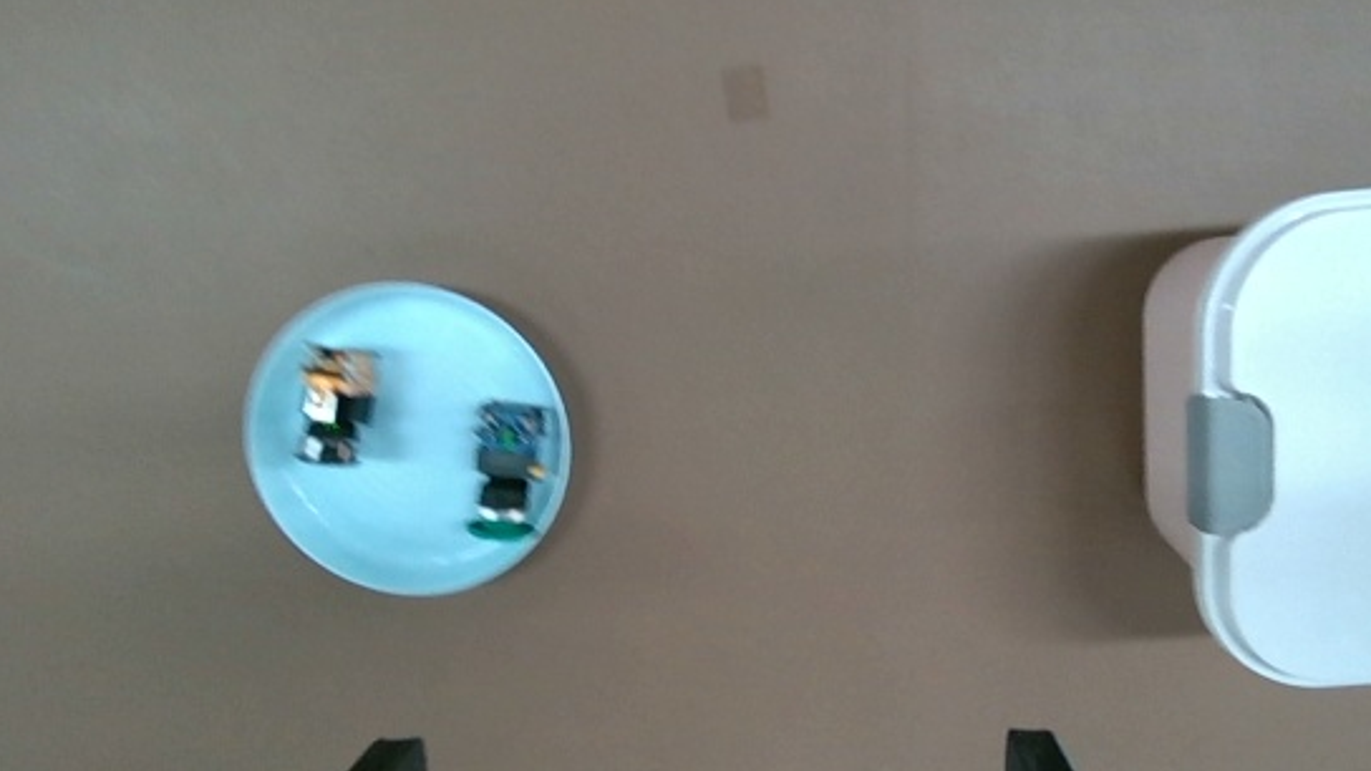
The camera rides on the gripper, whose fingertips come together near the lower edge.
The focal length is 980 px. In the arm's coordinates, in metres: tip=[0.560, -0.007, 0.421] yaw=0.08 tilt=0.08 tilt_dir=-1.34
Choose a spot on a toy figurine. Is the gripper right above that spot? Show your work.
Toy figurine: at (507, 469)
Going straight down, the gripper lands at: (758, 367)
Offset right in the picture ~ -0.146 m
Offset up in the picture ~ -0.051 m
Picture right, in the arm's axes = (cos(yaw), sin(yaw)) = (cos(0.08), sin(0.08)) = (0.997, 0.080)
Picture up, in the arm's axes = (-sin(yaw), cos(yaw)) = (-0.080, 0.997)
Move = offset right * picture right + offset up * picture up = -0.146 * (0.997, 0.080) + (-0.051) * (-0.080, 0.997) = (-0.141, -0.063) m
New position = tip + move = (0.560, -0.007) + (-0.141, -0.063) = (0.419, -0.070) m
Length of the move = sqrt((-0.141)**2 + (-0.063)**2) = 0.154 m
Lined up (within 0.02 m)? 0.154 >= 0.02, so no
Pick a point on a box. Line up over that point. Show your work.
Box: at (1329, 550)
Going straight down, the gripper lands at: (758, 367)
Offset right in the picture ~ 0.266 m
Offset up in the picture ~ -0.070 m
Picture right, in the arm's axes = (cos(yaw), sin(yaw)) = (cos(0.08), sin(0.08)) = (0.997, 0.080)
Picture up, in the arm's axes = (-sin(yaw), cos(yaw)) = (-0.080, 0.997)
Move = offset right * picture right + offset up * picture up = 0.266 * (0.997, 0.080) + (-0.070) * (-0.080, 0.997) = (0.271, -0.049) m
New position = tip + move = (0.560, -0.007) + (0.271, -0.049) = (0.831, -0.056) m
Length of the move = sqrt(0.271**2 + (-0.049)**2) = 0.275 m
Lined up before moving (within 0.02 m)? 0.275 >= 0.02, so no
